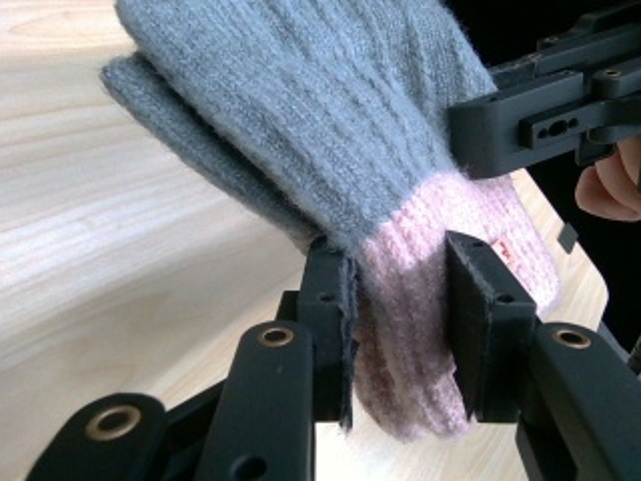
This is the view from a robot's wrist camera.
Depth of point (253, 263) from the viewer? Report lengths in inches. 10.1
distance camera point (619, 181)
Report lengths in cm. 17.9
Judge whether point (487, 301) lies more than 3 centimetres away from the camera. yes
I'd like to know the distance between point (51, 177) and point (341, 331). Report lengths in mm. 203
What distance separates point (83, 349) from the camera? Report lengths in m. 0.196
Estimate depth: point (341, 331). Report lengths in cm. 7.4
